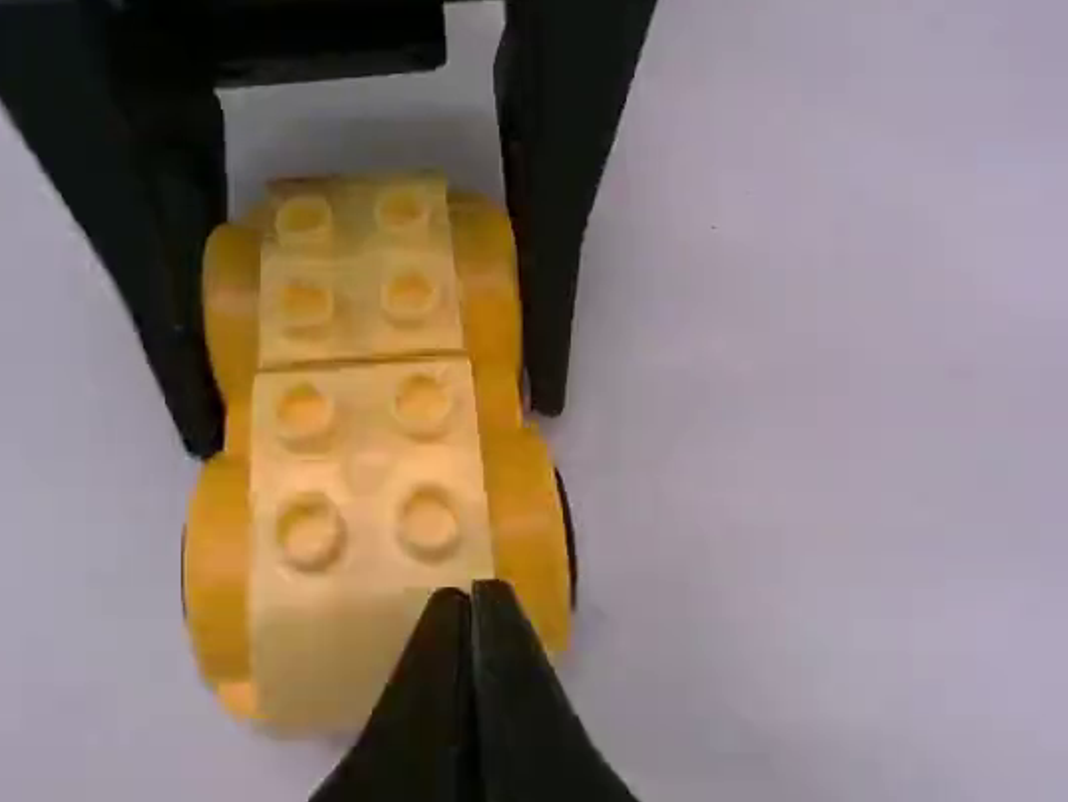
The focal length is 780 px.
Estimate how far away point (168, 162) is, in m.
0.12
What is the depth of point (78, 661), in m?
0.13
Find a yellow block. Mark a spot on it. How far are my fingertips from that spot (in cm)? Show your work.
Where the fingertips would meet: pixel (475, 627), depth ≈ 9.5 cm
Yellow block: pixel (368, 476), depth ≈ 10.9 cm
Forward = object depth - fingertip depth = 10.9 - 9.5 = 1.4 cm
Right of the fingertips ≈ -1.5 cm
Down from the fingertips ≈ -1.6 cm
Distance = sqrt(forward^2 + right^2 + down^2) = sqrt(1.4^2 + (-1.5)^2 + (-1.6)^2) = 2.6 cm
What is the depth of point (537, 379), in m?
0.14
